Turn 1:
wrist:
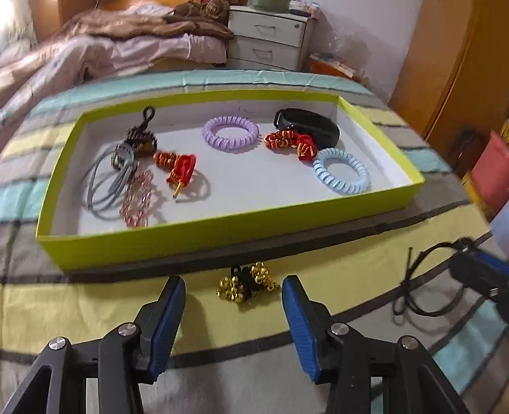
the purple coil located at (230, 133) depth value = 0.224 m
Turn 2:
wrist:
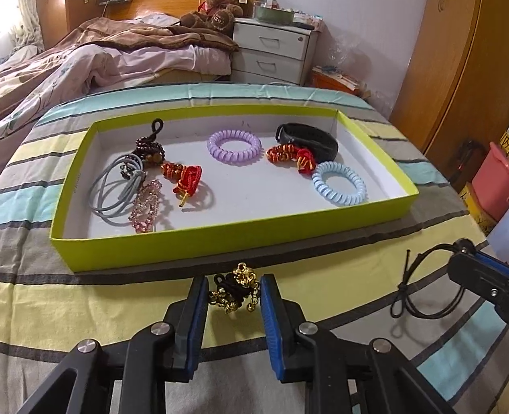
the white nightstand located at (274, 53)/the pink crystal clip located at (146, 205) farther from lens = the white nightstand
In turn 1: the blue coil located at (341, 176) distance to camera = 0.206 m
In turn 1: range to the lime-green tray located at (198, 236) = 0.126 m
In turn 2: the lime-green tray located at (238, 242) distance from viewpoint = 0.147 m
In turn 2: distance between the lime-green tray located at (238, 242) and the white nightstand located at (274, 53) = 1.227 m
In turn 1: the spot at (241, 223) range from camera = 0.128 m
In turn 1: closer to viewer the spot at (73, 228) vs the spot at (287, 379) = the spot at (287, 379)
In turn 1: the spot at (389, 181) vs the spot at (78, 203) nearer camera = the spot at (78, 203)
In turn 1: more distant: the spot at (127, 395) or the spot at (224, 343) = the spot at (224, 343)
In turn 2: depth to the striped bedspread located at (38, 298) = 0.103 m
